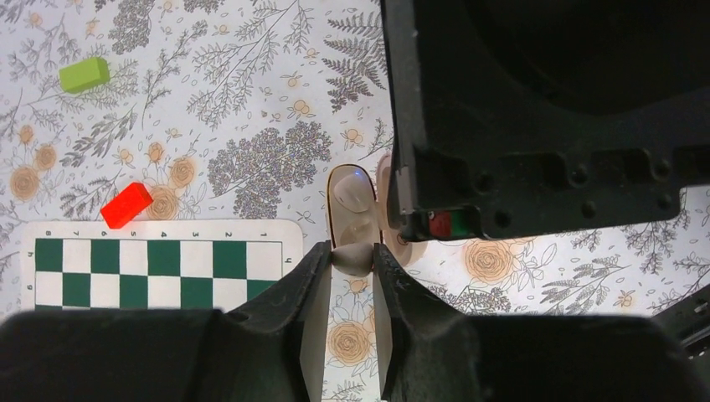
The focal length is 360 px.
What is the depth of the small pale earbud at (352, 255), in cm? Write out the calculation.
Physical size ≈ 1.5 cm
Edges: (352, 244), (352, 275)
Apparent size = 275 - 244 = 31 px
Distance = focal length × physical size / apparent size = 360 × 1.5 / 31 = 17.4 cm
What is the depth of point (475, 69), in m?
0.061
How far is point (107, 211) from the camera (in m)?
0.369
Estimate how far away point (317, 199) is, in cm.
34.1
